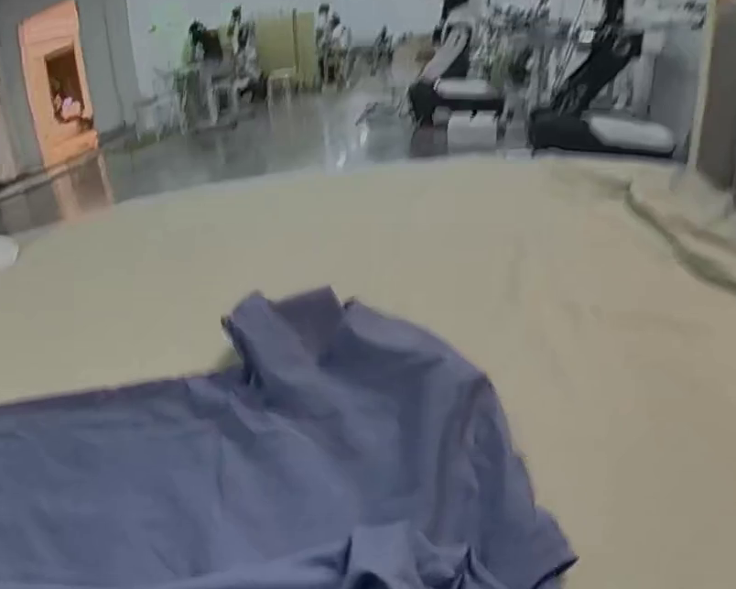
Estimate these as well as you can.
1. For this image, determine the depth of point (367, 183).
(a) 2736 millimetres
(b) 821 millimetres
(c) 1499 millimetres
b
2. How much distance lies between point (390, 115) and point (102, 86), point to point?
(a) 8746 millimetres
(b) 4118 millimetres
b
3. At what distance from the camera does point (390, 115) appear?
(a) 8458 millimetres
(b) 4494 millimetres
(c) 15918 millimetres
b
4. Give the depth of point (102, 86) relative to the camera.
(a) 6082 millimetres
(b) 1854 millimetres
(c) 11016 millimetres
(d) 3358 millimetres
a
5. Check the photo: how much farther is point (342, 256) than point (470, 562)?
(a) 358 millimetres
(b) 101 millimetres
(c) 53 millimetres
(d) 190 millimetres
a
